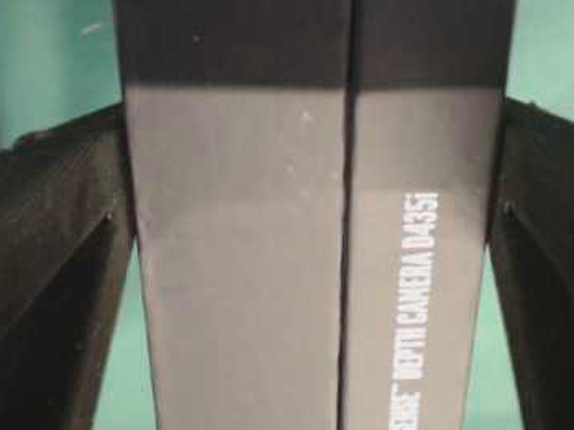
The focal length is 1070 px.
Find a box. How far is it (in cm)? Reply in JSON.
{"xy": [315, 12], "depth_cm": 12.6}
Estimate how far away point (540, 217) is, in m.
0.121
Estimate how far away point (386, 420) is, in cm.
16.8
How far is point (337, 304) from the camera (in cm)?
15.4
